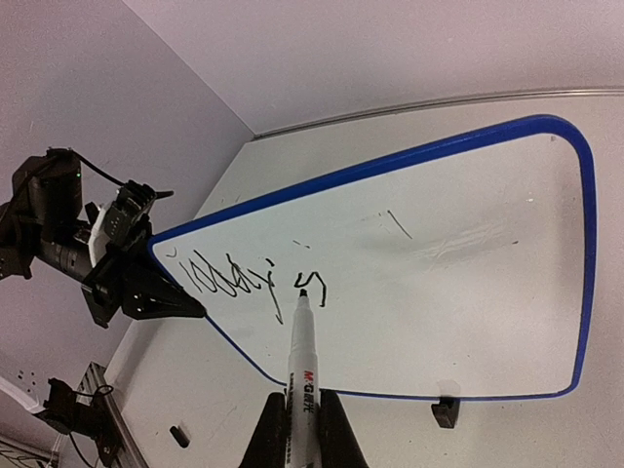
In this image, the depth of the white marker at (303,345) is roughly 0.11 m.
Measured in 3D, the distance from the small black cap at (177,435) to the white marker at (303,345) is 0.43 m.
Relative to the camera, the small black cap at (177,435) sits at a depth of 0.41 m.
The spot at (289,77) sits 0.66 m from the camera.
